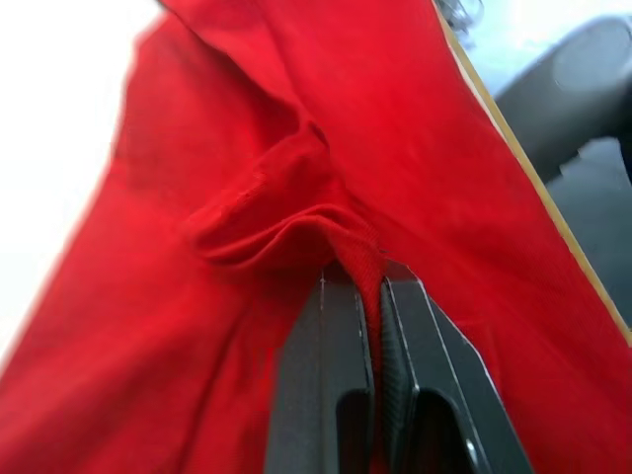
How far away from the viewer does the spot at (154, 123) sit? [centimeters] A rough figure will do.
14 cm or so.

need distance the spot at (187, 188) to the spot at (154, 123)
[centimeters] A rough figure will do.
It comes to 3 cm.

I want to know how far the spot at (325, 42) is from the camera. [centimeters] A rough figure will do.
The spot at (325, 42) sits about 14 cm away.

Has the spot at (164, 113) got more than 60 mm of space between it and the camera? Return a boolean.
true

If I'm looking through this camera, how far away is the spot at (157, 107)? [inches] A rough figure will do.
6 in or so.

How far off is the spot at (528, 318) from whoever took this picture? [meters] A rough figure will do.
0.10 m from the camera.

